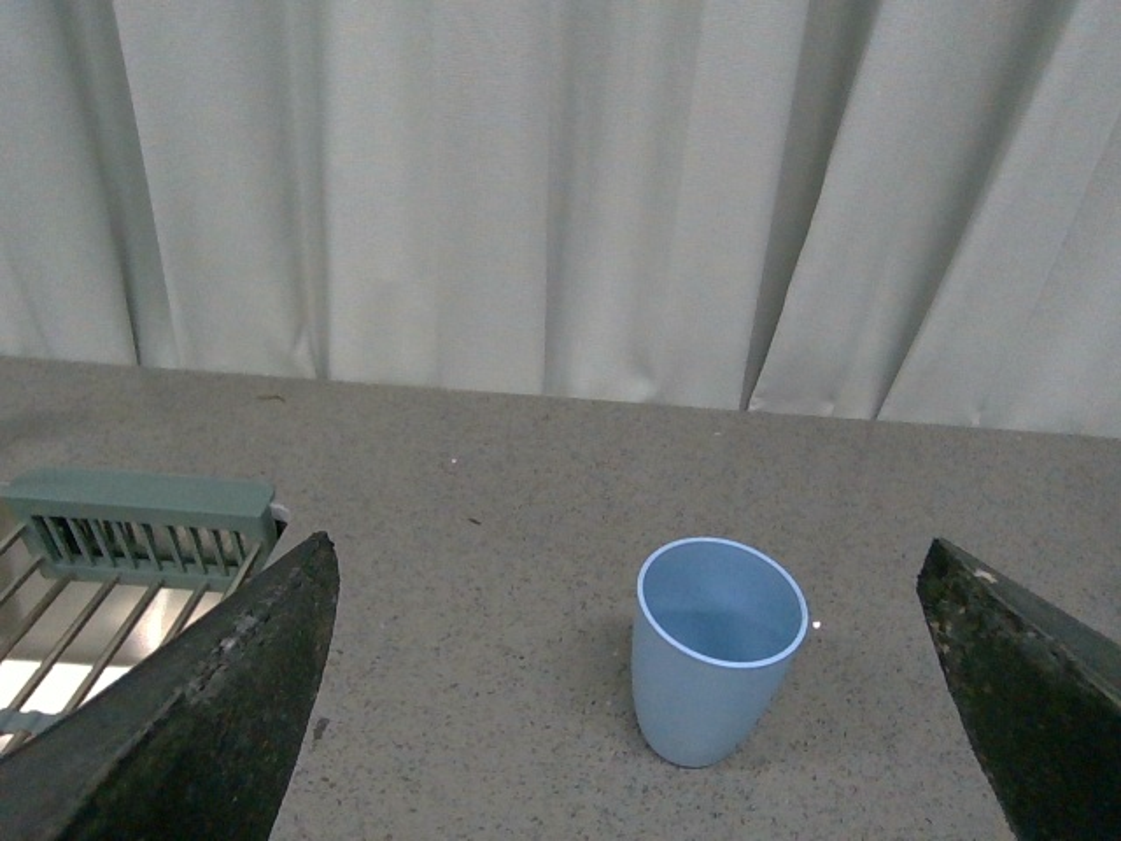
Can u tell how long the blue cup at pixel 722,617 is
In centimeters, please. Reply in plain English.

End to end, the blue cup at pixel 722,617 spans about 11.3cm.

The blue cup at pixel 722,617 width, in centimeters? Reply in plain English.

For the blue cup at pixel 722,617, the width is 7.1cm.

